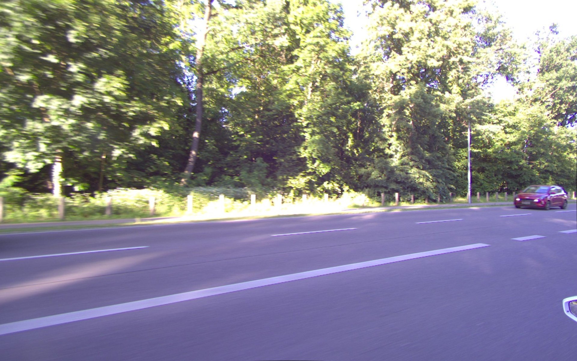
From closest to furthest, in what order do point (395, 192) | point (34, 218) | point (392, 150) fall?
point (34, 218) → point (395, 192) → point (392, 150)

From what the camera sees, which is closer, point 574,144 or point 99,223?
point 99,223

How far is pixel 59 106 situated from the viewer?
937 cm

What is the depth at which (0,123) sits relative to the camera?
33.1ft

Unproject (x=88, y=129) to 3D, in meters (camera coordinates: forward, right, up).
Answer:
(10.58, -7.24, 1.81)

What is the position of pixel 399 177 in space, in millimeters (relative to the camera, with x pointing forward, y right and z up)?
(22175, 8171, 357)

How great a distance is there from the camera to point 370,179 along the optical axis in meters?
22.6

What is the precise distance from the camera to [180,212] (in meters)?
13.7

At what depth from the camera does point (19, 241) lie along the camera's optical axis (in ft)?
21.2

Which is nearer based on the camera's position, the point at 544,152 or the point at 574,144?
the point at 544,152

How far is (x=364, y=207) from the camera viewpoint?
54.5 feet

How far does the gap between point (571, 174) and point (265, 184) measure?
4435 cm

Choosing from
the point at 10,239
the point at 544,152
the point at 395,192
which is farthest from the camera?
the point at 544,152

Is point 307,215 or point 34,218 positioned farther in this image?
point 307,215

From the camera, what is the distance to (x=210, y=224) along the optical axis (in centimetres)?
929

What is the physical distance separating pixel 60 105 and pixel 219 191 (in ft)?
28.1

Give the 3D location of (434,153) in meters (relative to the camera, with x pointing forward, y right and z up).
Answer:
(25.27, 12.26, 2.40)

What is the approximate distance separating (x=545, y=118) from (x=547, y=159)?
8.36 meters

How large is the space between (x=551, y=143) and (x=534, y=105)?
587cm

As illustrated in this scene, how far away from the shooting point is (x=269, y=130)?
2103cm

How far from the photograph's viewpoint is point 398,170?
22.6 m

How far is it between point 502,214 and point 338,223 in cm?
909

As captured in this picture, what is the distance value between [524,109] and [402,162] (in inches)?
888
